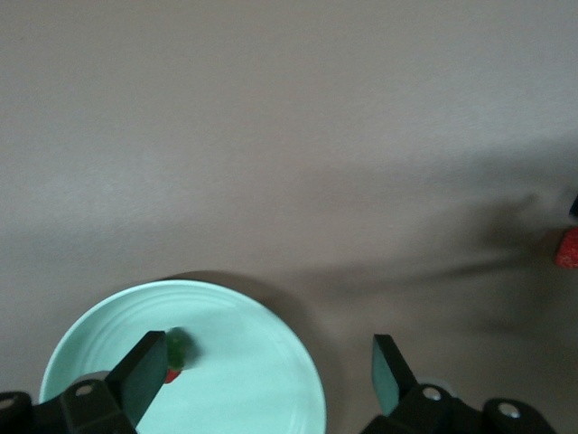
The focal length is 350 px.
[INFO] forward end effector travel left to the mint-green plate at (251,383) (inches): 3.5
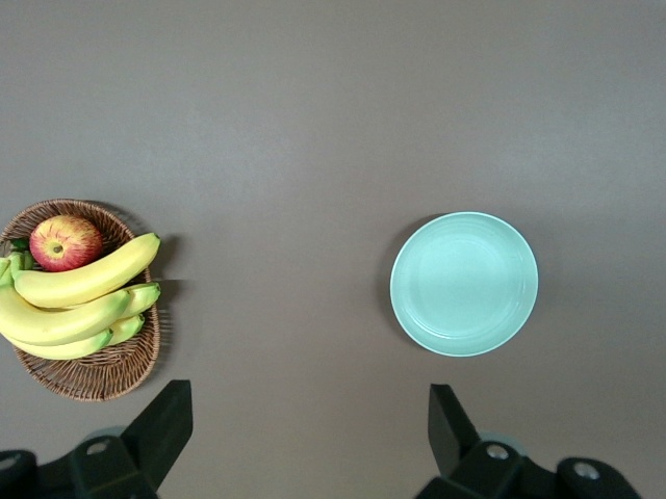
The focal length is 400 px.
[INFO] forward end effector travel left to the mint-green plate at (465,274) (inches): 15.4
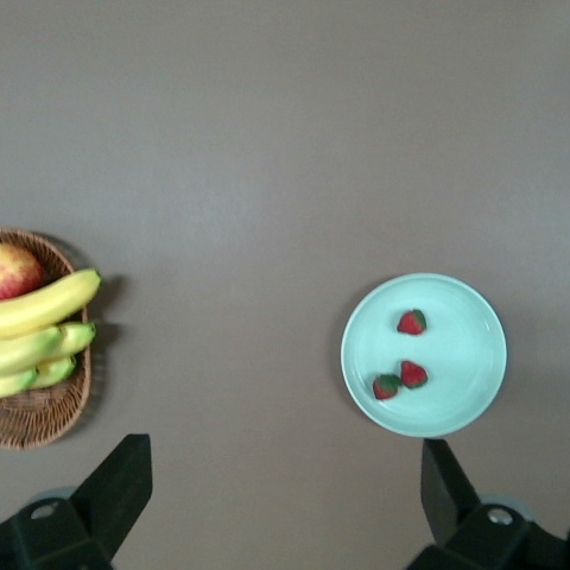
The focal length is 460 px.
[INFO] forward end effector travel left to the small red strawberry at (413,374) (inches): 15.3
